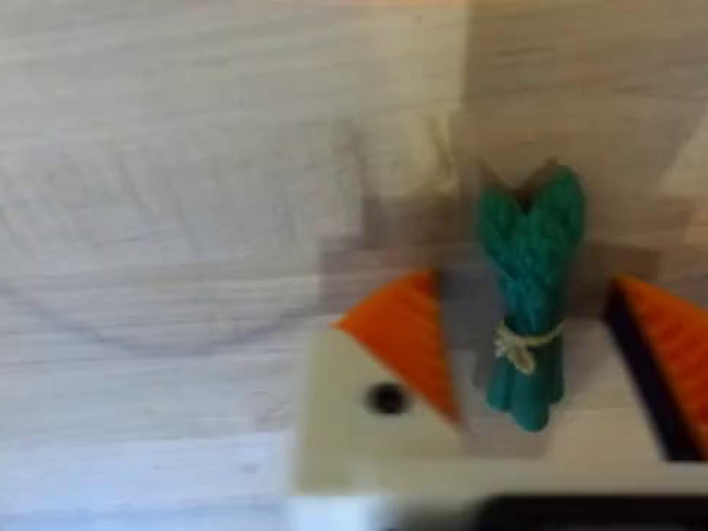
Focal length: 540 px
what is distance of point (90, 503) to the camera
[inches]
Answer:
Looks like 11 inches.
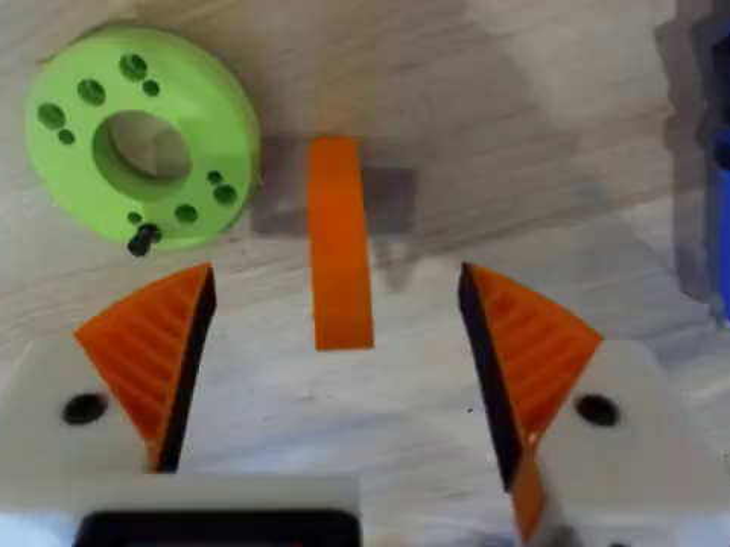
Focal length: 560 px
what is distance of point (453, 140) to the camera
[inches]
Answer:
Looks like 9 inches.
